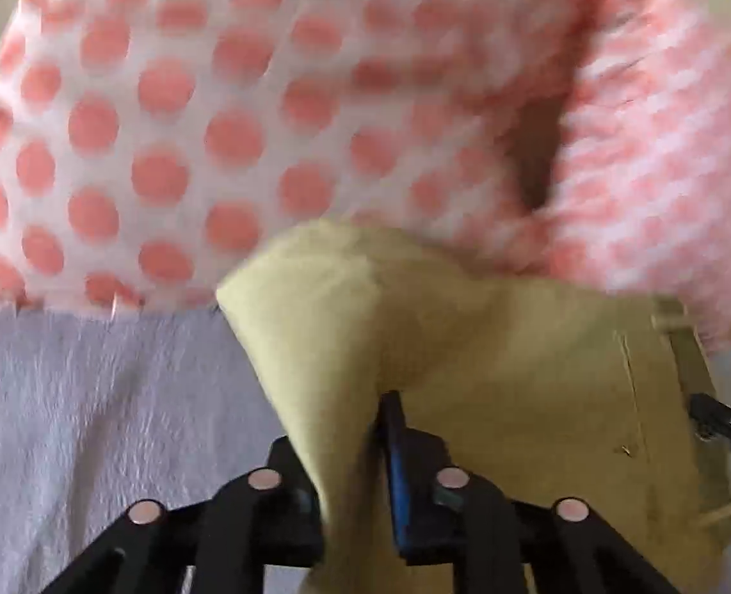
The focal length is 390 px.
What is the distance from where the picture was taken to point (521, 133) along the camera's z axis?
1.176 ft

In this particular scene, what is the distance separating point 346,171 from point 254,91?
65mm

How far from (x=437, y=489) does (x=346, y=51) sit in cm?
20.7

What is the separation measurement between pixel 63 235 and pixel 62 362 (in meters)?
0.065

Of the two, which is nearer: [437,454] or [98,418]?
[437,454]

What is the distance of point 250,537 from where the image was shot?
0.061 meters

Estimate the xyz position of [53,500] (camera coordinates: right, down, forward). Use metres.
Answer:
(-0.134, 0.086, 0.112)

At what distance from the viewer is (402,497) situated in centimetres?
7.7

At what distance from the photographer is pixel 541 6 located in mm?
218

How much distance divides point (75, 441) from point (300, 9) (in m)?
0.242

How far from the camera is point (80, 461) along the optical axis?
13.0 centimetres

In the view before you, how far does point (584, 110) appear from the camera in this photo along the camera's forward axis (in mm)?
306

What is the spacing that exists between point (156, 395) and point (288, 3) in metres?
0.213

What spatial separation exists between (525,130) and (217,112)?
1.028 feet

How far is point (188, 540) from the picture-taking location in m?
0.064

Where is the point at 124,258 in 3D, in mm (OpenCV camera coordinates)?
(-122, -20, 173)

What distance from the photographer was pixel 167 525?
0.208 feet

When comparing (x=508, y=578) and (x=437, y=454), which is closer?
(x=508, y=578)

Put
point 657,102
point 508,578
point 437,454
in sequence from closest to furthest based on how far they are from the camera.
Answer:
point 508,578 → point 437,454 → point 657,102

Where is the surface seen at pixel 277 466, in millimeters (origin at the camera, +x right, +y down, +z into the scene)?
(-21, 40, 86)

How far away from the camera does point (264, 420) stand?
178 mm

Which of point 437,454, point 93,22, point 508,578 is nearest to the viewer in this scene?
point 508,578

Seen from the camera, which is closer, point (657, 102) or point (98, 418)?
point (98, 418)
